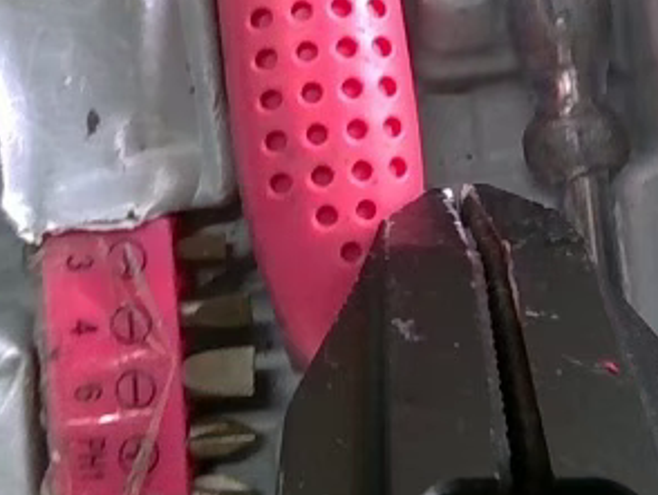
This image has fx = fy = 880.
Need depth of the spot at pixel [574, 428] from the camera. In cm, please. Roughly 6.1 centimetres.
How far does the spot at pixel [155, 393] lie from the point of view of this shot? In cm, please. Roughly 10.9 centimetres.
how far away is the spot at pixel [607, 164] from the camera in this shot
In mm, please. Roughly 103 millimetres.
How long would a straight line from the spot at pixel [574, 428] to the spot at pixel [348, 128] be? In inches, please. Roughly 2.0 inches.
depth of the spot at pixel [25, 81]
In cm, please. Roughly 10.7 centimetres.
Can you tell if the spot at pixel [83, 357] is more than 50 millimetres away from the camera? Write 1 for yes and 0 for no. 1
